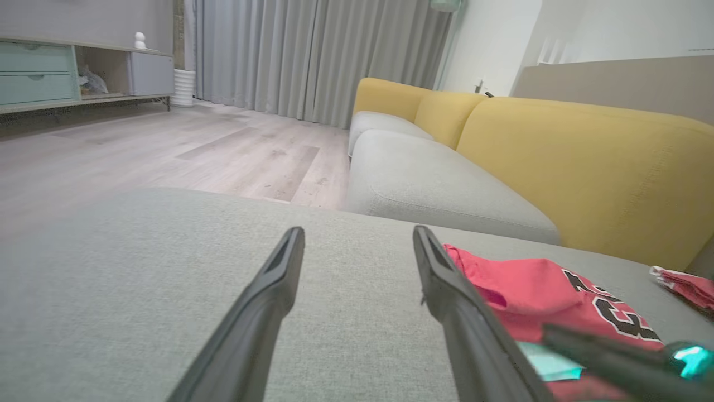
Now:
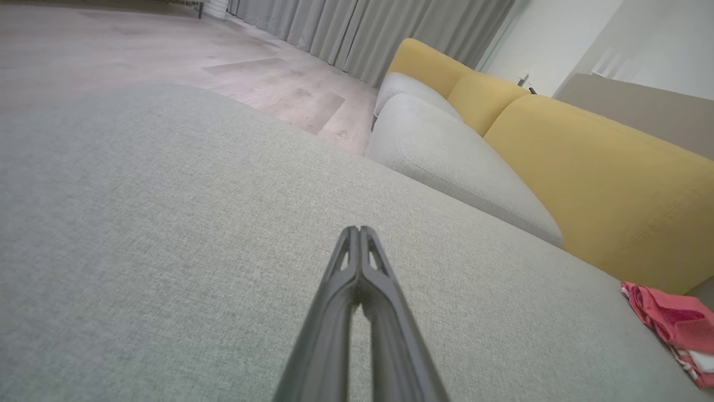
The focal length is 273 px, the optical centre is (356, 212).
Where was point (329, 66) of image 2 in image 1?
[299, 121]
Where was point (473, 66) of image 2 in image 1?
[430, 86]
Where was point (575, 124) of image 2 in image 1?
[535, 116]
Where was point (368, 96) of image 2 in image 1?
[342, 138]
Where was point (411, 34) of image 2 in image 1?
[366, 73]
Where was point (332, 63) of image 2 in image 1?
[301, 118]
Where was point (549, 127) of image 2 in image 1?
[512, 124]
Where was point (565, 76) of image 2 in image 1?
[515, 73]
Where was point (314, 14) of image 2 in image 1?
[274, 80]
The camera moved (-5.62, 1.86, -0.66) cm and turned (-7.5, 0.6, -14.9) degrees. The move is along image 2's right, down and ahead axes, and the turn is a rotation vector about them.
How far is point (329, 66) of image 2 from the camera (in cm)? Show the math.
Same point in image 1: (299, 121)
Lens distortion: small
With the camera's turn undone = (299, 121) rotated by (7.5, -0.6, 14.9) degrees = (324, 66)
Shift in x = 324 - 329 = -5 px, too small to triangulate
Estimated depth ~ 316.3 cm
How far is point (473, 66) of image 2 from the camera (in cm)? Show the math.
Same point in image 1: (430, 86)
Lens distortion: small
With the camera's turn undone = (430, 86) rotated by (7.5, -0.6, 14.9) degrees = (468, 66)
Shift in x = 468 - 473 = -5 px, too small to triangulate
Estimated depth ~ 316.8 cm
